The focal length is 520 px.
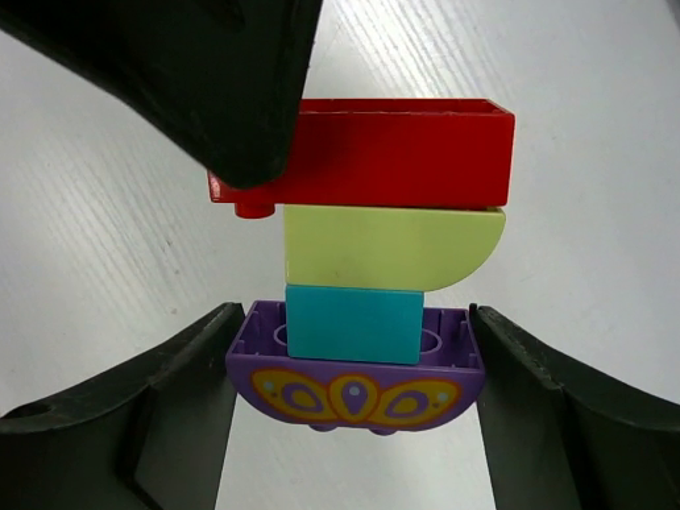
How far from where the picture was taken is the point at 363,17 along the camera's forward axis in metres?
0.265

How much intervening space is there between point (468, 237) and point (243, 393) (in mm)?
67

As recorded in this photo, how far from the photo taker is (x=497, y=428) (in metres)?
0.115

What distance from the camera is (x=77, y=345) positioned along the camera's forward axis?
27.2cm

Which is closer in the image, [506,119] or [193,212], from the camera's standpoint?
[506,119]

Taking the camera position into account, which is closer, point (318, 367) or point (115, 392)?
point (115, 392)

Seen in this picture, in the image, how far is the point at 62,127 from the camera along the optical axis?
0.876 feet

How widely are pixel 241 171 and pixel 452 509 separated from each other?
249 mm

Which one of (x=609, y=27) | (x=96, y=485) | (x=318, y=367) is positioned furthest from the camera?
(x=609, y=27)

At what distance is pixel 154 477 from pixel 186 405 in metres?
0.017

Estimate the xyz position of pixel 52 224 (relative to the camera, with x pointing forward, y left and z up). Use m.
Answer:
(0.269, 0.148, 0.016)

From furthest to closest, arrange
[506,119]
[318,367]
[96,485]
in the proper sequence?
[318,367] > [506,119] > [96,485]

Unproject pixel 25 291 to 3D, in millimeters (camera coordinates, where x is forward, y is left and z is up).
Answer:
(271, 162, -19)

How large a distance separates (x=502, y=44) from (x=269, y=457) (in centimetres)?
24.9

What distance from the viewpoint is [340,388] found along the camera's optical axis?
0.409 ft

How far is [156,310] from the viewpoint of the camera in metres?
0.271

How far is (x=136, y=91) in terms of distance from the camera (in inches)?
3.12

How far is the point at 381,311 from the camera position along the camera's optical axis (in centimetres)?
11.8

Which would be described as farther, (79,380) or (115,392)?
(79,380)

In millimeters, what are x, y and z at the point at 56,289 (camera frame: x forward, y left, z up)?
(271, 147, -18)

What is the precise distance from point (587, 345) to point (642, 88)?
0.459 feet

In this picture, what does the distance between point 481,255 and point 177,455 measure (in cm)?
7.3

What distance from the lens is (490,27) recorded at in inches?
10.46
